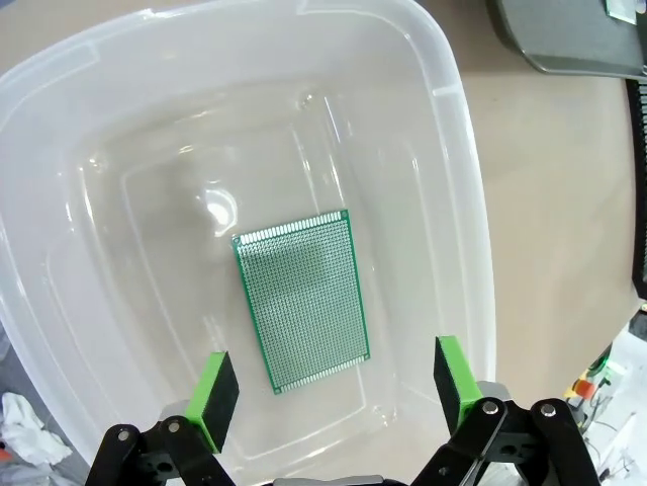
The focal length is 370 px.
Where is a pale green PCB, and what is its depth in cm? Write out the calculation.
Position in the image: (297, 265)
Opposite edges: (251, 316), (359, 289)
Size in pixels = sqrt((359 - 251)^2 + (316 - 289)^2) = 111 px
True size ≈ 8.1 cm
Distance from the camera = focal length * true size / size in pixels = 370 * 8.1 / 111 = 27.0 cm
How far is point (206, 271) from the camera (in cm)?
22.5
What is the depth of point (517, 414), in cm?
9.2
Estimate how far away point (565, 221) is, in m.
0.360
